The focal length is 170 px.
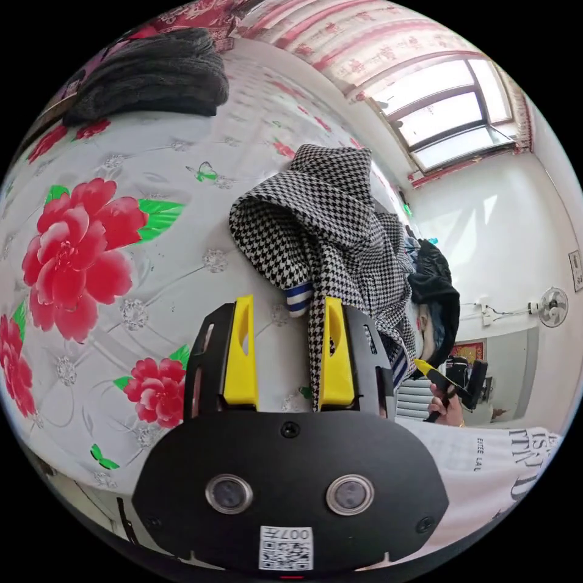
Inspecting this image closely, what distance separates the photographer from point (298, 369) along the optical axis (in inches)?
9.28

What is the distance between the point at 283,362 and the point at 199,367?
169 millimetres

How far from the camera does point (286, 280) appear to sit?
0.708 ft

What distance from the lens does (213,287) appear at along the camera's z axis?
191 millimetres

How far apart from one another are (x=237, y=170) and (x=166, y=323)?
269 millimetres

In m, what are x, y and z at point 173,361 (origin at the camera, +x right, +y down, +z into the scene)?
(-0.121, 0.070, 0.142)

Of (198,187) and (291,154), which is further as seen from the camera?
(291,154)

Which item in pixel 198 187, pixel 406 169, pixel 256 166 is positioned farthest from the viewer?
pixel 406 169

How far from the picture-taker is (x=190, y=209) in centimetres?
18.9

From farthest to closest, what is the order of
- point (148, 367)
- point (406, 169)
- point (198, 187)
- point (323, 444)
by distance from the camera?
point (406, 169) > point (198, 187) > point (148, 367) > point (323, 444)

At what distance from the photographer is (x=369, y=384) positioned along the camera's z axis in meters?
0.064

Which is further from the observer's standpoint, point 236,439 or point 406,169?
point 406,169

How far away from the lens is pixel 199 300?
0.580 feet

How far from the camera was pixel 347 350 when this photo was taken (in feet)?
0.261

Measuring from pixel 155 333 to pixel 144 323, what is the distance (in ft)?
0.050

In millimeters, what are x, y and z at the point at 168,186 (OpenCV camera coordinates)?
(-166, -143, 172)

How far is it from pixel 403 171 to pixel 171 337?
2.483 meters

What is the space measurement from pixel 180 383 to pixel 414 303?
0.998m

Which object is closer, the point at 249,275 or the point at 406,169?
the point at 249,275

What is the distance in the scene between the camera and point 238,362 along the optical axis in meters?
0.074

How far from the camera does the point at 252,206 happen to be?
0.203 m

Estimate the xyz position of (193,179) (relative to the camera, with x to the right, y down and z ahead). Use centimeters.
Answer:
(-14.5, -16.6, 19.7)

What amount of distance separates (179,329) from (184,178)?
8.21 inches
